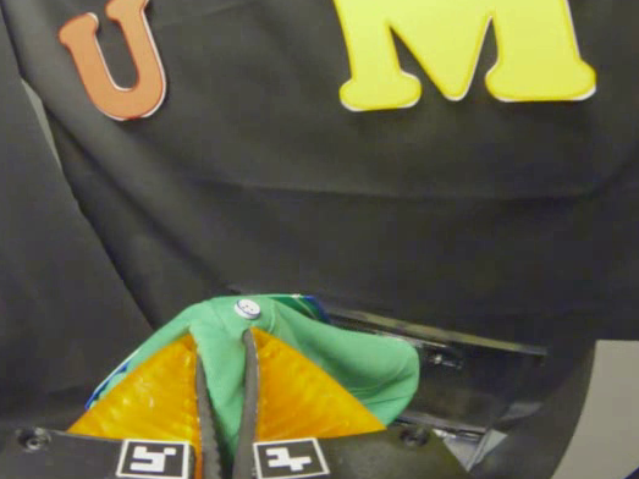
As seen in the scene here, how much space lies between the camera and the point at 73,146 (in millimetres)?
861

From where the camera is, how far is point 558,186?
519 millimetres

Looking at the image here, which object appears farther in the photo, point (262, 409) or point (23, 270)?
point (23, 270)

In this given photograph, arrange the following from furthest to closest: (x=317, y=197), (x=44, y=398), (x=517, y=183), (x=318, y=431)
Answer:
(x=44, y=398) > (x=317, y=197) > (x=517, y=183) > (x=318, y=431)

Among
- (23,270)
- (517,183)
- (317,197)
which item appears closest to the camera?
(517,183)

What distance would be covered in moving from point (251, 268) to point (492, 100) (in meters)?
0.688

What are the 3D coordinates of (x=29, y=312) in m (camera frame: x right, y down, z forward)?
(-0.830, 0.294, 0.924)

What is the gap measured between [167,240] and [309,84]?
0.674m

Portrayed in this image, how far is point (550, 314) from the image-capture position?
692 millimetres

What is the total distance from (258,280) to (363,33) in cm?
70.3

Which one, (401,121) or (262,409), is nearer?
(262,409)

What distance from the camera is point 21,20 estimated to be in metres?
0.619

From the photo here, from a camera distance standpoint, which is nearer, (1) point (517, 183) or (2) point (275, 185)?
(1) point (517, 183)

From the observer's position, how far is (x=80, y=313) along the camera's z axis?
1.029 meters

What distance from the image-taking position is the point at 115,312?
1.105m

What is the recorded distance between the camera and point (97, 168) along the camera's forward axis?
908 mm

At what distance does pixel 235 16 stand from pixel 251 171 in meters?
0.333

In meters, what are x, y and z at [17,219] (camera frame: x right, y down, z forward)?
(-0.784, -0.029, 0.816)

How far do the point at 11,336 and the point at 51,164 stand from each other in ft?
2.140

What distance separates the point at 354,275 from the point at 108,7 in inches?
32.15

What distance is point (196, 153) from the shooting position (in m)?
0.755

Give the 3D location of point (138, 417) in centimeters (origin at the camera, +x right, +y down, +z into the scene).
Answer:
(-4.1, 5.4, 8.2)

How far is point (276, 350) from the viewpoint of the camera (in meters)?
0.127
